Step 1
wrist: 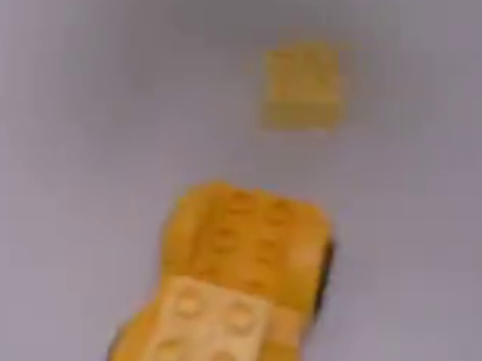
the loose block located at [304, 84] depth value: 26cm
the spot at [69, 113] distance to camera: 28cm
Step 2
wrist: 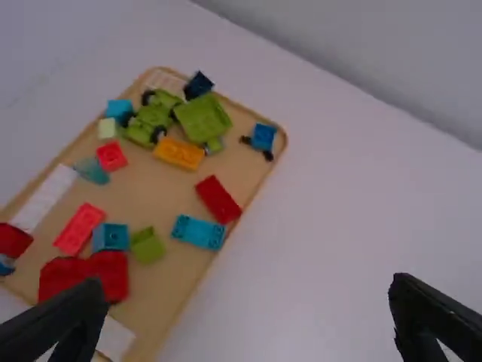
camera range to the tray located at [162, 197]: 40cm
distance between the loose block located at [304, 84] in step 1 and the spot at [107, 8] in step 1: 13cm
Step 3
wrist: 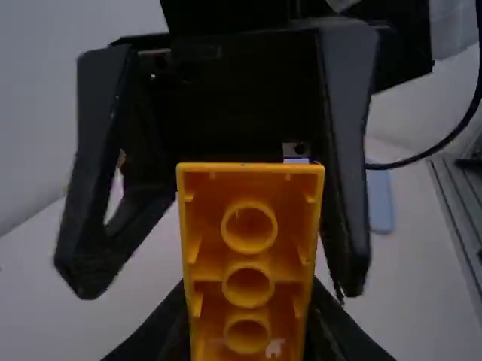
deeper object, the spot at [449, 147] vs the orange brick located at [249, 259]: the spot at [449, 147]
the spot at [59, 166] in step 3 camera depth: 49cm
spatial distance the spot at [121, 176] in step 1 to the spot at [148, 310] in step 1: 8cm
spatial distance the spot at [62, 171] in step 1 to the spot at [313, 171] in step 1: 11cm
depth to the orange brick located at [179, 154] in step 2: 41cm
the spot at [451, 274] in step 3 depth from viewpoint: 49cm
